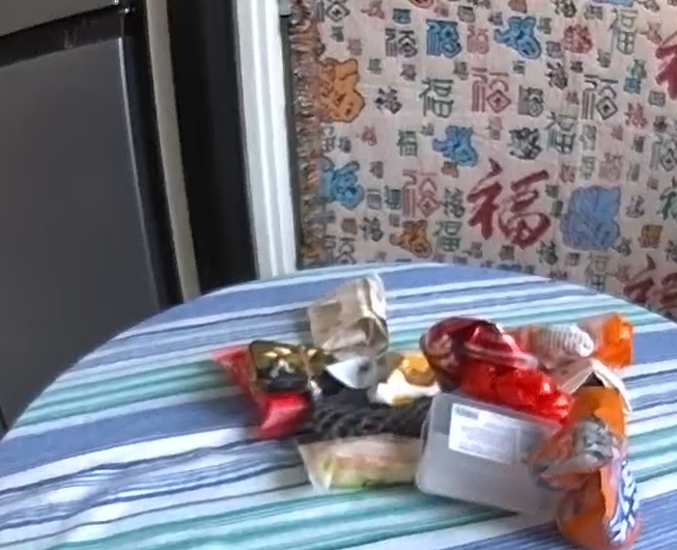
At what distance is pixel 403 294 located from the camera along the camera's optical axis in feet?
1.983

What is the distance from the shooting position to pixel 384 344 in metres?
0.488

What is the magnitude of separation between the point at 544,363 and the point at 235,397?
0.222 metres

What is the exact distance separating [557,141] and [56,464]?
658 mm

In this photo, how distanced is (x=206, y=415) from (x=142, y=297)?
485 mm

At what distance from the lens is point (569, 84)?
724 millimetres

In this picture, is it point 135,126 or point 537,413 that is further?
point 135,126

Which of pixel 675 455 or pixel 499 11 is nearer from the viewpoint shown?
pixel 675 455

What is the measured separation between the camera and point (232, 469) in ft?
1.226

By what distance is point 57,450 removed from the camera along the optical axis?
0.398 m

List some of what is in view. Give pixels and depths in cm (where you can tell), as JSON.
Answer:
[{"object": "clear plastic box", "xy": [477, 455]}, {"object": "orange packet", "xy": [589, 483], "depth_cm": 27.3}]

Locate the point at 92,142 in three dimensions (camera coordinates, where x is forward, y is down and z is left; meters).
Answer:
(0.787, -0.186, 0.319)

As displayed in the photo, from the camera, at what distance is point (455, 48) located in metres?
0.729

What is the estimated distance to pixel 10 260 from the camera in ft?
2.885

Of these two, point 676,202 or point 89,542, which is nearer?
point 89,542

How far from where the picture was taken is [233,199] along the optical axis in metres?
0.789

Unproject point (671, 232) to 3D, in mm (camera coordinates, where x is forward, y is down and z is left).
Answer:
(776, -75, -439)

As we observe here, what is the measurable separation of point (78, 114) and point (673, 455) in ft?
2.513
